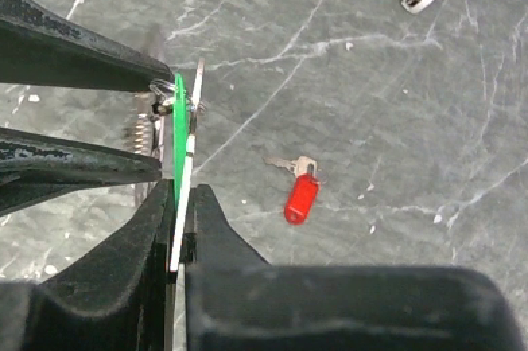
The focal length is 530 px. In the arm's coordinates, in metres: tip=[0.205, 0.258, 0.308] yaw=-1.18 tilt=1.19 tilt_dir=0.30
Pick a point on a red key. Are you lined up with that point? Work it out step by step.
Red key: pixel (301, 199)
Where the gripper would land if lowered straight down: (116, 256)
Offset right in the image ~ 0.162 m
Offset up in the image ~ 0.054 m
Image right, in the arm's axes = (cos(yaw), sin(yaw)) = (cos(-1.18), sin(-1.18)) = (0.381, -0.925)
Image up, in the arm's axes = (-sin(yaw), cos(yaw)) = (0.925, 0.381)
Move = offset right * image right + offset up * image up = 0.162 * (0.381, -0.925) + 0.054 * (0.925, 0.381) = (0.112, -0.129) m
Goal = tip + move = (0.205, 0.258) + (0.112, -0.129) = (0.317, 0.129) m
Length of the move = sqrt(0.112**2 + (-0.129)**2) = 0.171 m
Lined up (within 0.02 m)? 0.171 >= 0.02, so no
